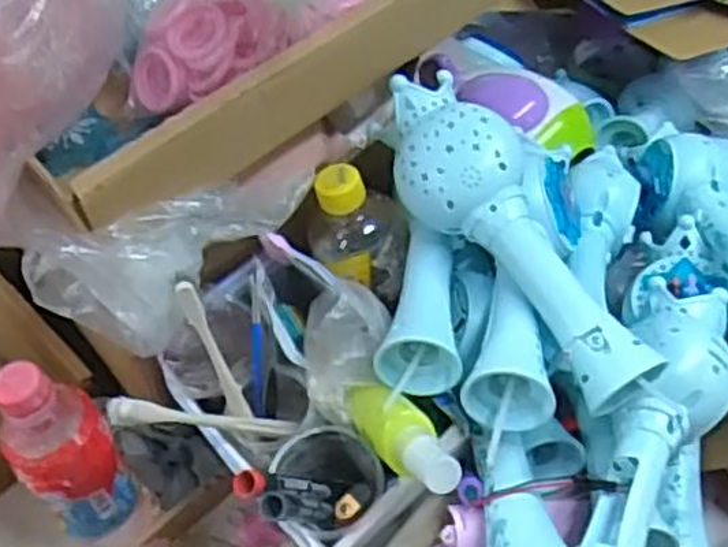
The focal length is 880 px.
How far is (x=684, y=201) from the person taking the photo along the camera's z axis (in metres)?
0.63

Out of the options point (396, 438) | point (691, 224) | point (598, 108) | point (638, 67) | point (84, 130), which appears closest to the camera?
point (396, 438)

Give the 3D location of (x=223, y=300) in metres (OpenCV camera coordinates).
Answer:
(-0.092, 0.017, 0.575)

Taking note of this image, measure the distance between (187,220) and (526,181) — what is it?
20.7cm

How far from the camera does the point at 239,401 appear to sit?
0.53 m

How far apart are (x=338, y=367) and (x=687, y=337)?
0.679 feet

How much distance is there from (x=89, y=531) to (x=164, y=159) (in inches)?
11.35

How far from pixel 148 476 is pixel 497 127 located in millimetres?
357

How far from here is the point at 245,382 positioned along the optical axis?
0.54 m

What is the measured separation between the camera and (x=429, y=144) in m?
0.53

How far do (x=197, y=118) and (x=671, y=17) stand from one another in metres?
0.50

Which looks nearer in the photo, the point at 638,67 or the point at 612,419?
the point at 612,419

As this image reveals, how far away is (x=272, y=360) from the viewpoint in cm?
53.0

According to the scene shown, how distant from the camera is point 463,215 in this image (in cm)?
52.4

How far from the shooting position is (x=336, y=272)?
58.2cm

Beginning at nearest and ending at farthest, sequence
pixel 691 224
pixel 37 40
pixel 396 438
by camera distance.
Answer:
1. pixel 37 40
2. pixel 396 438
3. pixel 691 224

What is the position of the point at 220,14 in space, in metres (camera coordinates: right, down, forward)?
(-0.082, -0.149, 0.507)

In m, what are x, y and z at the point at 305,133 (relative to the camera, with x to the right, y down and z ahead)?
(-0.038, -0.090, 0.566)

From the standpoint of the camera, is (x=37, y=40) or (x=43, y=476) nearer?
(x=37, y=40)

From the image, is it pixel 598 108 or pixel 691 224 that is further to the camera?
pixel 598 108

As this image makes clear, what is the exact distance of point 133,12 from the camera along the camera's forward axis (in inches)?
21.89

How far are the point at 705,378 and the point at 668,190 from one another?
19.5 cm

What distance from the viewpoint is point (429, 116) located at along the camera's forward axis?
540mm
